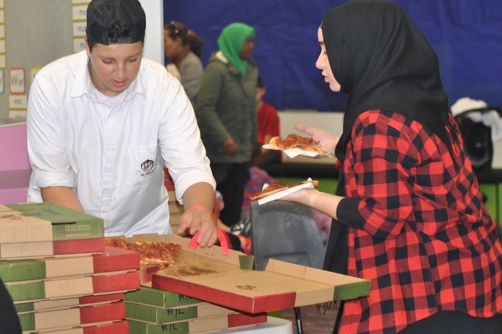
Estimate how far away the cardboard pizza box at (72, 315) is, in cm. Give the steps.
Opposite edges: (20, 324), (125, 310)
Actual span: about 24.5 cm
Apparent span = sqrt((125 - 20)^2 + (324 - 310)^2) = 106 px
Focal length: about 1450 px
Distance = focal length * actual span / apparent span = 1450 * 24.5 / 106 = 335.1 cm
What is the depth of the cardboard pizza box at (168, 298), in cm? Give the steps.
Opposite edges: (127, 292), (199, 303)
Actual span: about 17.3 cm
Apparent span = sqrt((199 - 127)^2 + (303 - 292)^2) = 73 px
Distance = focal length * actual span / apparent span = 1450 * 17.3 / 73 = 343.6 cm
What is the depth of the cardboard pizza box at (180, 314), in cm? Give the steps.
Opposite edges: (125, 311), (234, 312)
Actual span: about 26.2 cm
Apparent span = sqrt((234 - 125)^2 + (312 - 311)^2) = 109 px
Distance = focal length * actual span / apparent span = 1450 * 26.2 / 109 = 348.5 cm
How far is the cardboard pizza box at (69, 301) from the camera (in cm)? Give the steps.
Opposite edges: (15, 308), (124, 296)
Actual span: about 25.3 cm
Apparent span = sqrt((124 - 15)^2 + (308 - 296)^2) = 110 px
Distance = focal length * actual span / apparent span = 1450 * 25.3 / 110 = 333.5 cm
